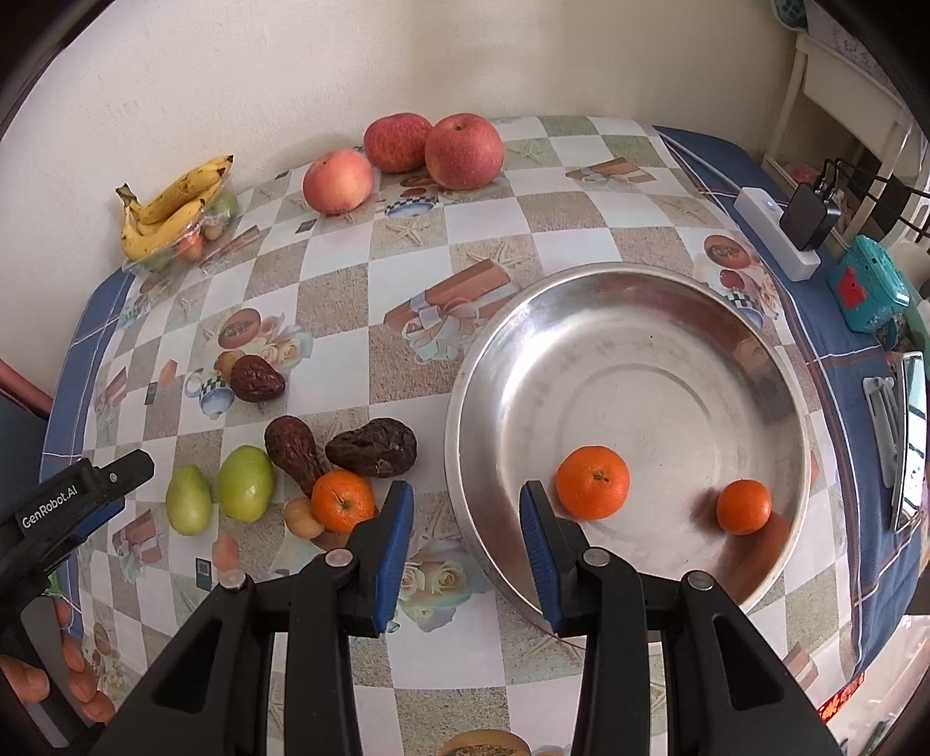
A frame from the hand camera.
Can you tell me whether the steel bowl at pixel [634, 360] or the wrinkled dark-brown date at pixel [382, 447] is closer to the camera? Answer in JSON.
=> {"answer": "wrinkled dark-brown date"}
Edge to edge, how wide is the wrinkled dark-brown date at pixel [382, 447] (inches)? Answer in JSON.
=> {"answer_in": 1.2}
